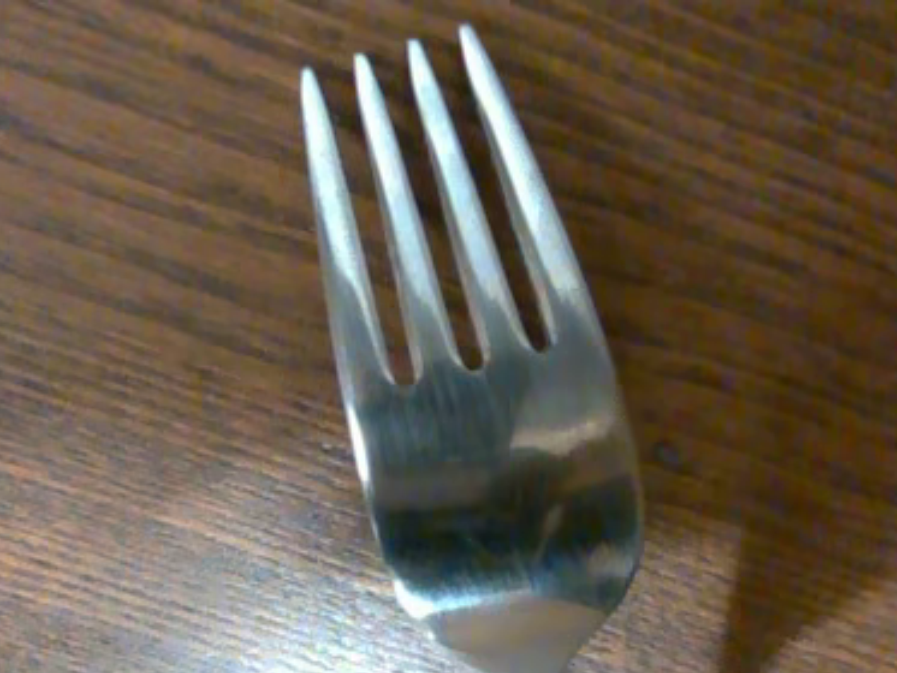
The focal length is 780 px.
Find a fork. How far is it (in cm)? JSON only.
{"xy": [496, 465], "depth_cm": 7.5}
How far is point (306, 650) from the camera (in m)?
0.097
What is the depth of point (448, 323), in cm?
7.9
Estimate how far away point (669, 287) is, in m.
0.087
